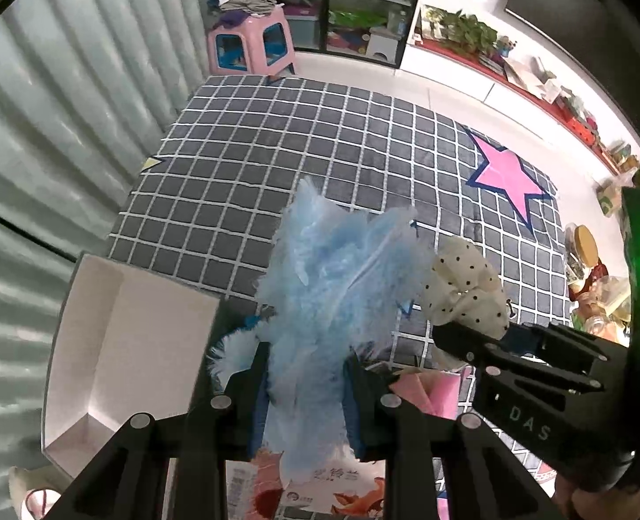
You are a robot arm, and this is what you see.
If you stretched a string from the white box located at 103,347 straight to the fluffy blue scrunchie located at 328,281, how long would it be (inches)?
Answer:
Estimated: 14in.
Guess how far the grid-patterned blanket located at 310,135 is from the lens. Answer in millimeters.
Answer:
It's about 405mm away.
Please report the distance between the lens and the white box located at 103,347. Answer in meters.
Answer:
That's 0.28m.
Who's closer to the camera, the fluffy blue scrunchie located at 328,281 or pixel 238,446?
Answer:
Pixel 238,446 is closer to the camera.
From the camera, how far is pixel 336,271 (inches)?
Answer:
4in from the camera.
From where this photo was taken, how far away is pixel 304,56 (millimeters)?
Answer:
The depth is 1307mm.
